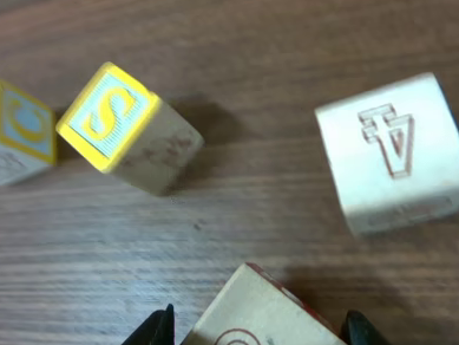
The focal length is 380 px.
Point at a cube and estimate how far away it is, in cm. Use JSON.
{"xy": [402, 173], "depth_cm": 9.0}
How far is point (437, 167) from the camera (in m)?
0.088
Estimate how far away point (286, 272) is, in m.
0.122
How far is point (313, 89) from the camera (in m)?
0.138
